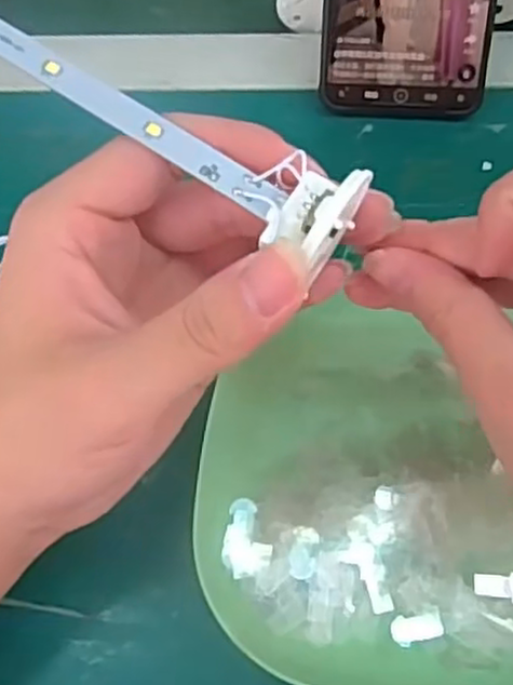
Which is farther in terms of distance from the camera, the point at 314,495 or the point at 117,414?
the point at 314,495

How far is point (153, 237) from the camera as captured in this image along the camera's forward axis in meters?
0.223

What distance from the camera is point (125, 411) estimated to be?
0.179m

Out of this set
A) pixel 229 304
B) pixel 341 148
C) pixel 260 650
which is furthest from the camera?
pixel 341 148

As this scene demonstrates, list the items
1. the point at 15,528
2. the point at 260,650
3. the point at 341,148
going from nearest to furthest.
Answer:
the point at 15,528 < the point at 260,650 < the point at 341,148

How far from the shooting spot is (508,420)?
0.695 ft

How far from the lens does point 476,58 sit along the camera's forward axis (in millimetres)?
346

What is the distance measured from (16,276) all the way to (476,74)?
0.245m

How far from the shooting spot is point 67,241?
0.647 feet

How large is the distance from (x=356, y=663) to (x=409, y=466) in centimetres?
7.2

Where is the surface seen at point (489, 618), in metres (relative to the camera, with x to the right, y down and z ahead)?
(0.081, 0.095, 0.273)

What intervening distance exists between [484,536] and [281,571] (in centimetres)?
7.4

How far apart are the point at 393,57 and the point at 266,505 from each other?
209mm

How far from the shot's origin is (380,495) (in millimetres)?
293

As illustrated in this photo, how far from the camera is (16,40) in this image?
20.5 centimetres

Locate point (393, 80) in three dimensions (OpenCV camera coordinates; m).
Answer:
(0.065, -0.124, 0.354)

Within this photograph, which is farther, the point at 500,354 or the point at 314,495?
the point at 314,495

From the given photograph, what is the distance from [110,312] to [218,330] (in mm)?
37

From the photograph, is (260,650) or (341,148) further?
(341,148)

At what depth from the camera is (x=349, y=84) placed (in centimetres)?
35.7

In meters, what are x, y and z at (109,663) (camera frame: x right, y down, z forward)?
(-0.051, 0.111, 0.281)

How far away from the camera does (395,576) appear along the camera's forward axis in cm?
28.3

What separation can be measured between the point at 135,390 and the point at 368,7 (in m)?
0.242
